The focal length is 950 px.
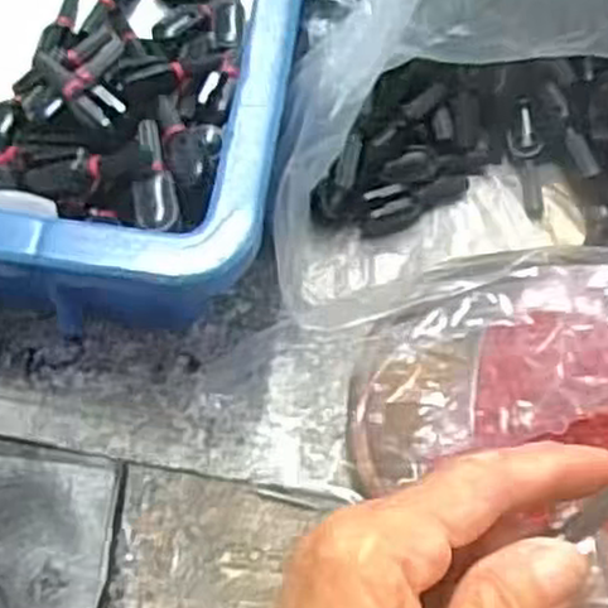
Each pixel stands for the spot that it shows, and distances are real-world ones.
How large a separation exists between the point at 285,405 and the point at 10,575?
96mm

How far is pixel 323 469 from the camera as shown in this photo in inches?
11.70

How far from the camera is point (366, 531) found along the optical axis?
0.211 metres

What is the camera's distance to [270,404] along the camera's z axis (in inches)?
12.03

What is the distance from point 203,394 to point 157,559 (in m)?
0.053

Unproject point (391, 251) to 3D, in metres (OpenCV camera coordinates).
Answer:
(0.031, -0.018, 0.331)

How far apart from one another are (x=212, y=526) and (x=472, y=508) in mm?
97

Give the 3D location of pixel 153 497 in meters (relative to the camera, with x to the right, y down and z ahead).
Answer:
(-0.046, 0.059, 0.293)

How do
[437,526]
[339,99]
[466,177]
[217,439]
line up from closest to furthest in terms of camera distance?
[437,526], [339,99], [217,439], [466,177]

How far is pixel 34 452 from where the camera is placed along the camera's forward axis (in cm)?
28.6

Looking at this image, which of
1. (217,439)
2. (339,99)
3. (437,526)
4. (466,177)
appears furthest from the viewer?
(466,177)

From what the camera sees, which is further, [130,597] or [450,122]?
[450,122]

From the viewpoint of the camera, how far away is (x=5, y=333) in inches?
12.25

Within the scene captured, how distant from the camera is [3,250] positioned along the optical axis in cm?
24.2

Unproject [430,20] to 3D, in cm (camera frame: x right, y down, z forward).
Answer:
(4.0, -9.0, 30.0)

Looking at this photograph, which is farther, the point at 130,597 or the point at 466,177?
the point at 466,177

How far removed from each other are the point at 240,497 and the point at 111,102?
0.132 m

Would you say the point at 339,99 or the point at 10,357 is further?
the point at 10,357

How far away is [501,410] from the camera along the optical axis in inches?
11.18

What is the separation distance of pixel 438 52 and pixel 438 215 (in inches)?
2.33

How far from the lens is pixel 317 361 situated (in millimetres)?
314

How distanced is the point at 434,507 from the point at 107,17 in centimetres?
22.8

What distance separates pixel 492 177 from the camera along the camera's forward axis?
13.65 inches
